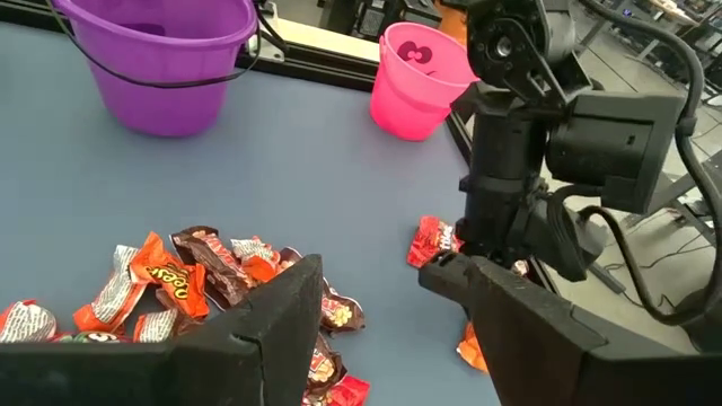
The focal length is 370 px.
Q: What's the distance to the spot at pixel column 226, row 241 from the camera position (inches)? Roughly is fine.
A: 13
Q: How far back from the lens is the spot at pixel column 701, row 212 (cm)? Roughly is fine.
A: 224
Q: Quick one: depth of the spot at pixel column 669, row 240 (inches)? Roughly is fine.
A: 94
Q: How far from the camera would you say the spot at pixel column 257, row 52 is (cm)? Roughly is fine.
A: 48
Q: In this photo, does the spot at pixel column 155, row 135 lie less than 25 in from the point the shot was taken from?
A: yes
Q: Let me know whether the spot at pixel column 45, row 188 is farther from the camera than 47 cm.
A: no
